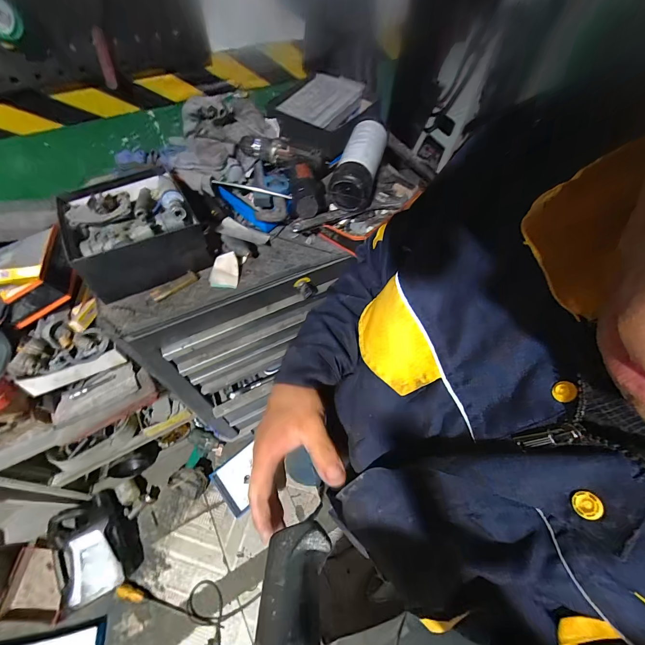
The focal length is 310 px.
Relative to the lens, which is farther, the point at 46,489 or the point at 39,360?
the point at 46,489

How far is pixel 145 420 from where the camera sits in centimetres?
107.4

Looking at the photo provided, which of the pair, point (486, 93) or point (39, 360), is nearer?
point (39, 360)

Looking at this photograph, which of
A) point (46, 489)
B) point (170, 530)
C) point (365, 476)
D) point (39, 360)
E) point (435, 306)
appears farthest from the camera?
point (170, 530)

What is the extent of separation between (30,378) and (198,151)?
55.7 cm

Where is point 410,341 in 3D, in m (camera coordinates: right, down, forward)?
(0.070, 0.015, 0.248)

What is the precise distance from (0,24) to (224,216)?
1.480ft

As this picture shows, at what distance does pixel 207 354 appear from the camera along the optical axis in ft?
2.237

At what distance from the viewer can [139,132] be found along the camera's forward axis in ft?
2.478

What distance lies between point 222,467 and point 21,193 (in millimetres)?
1157

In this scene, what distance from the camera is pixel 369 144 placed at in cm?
59.9

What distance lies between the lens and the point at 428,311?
0.237 meters

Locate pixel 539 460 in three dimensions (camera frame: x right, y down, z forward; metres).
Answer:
(0.113, 0.072, 0.163)

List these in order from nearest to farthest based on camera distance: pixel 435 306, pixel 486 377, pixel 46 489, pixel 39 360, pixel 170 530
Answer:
pixel 486 377
pixel 435 306
pixel 39 360
pixel 46 489
pixel 170 530

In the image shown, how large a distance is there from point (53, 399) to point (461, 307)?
96.9 centimetres

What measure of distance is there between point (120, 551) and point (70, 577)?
15.6 centimetres

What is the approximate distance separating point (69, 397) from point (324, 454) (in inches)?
32.62

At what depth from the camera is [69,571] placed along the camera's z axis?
108.8 centimetres

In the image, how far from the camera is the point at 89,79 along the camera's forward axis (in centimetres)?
62.7

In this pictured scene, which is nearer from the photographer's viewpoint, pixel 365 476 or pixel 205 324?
pixel 365 476

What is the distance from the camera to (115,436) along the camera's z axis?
1015 mm

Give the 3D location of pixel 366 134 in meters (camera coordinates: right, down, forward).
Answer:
(0.087, -0.374, 0.622)

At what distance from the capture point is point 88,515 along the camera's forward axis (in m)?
1.148
